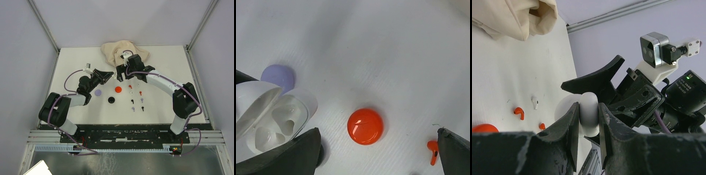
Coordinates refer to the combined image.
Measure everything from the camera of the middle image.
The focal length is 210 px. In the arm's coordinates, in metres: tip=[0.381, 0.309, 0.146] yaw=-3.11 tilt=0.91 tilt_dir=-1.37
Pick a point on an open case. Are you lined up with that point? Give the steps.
Open case: pixel (265, 121)
Where the gripper would land if it went straight down: (399, 121)
Gap right in the picture ≈ -0.050 m
Gap up in the picture ≈ 0.011 m
Picture right, in the arm's axes = (cos(yaw), sin(yaw)) = (cos(-3.11), sin(-3.11)) = (-1.000, -0.032)
Picture up, in the arm's axes = (-sin(yaw), cos(yaw)) = (0.032, -1.000)
Move = gap right × picture right + gap up × picture up = -0.050 × (-1.000, -0.032) + 0.011 × (0.032, -1.000) = (0.050, -0.009) m
Target = tip + move = (0.381, 0.309) + (0.050, -0.009) = (0.431, 0.300) m
Length of the move = √(0.050² + (-0.009)²) = 0.051 m
Lined up (within 0.02 m)? 0.051 ≥ 0.02, so no
